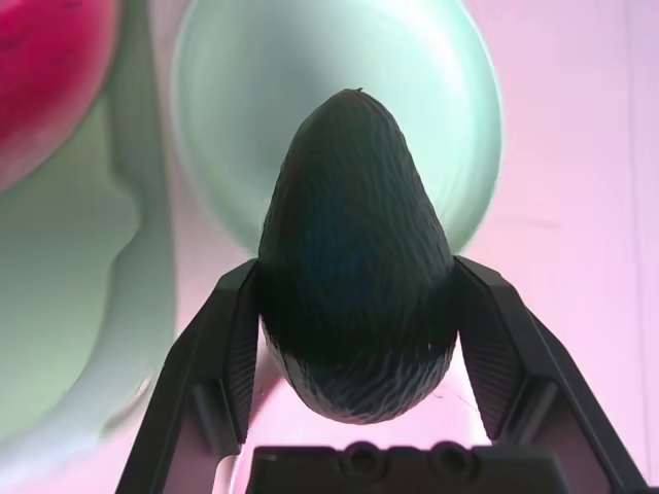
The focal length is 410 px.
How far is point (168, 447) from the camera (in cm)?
6.5
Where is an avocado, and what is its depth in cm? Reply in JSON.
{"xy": [355, 265], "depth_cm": 9.5}
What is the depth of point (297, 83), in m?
0.213
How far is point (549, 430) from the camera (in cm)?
7.8
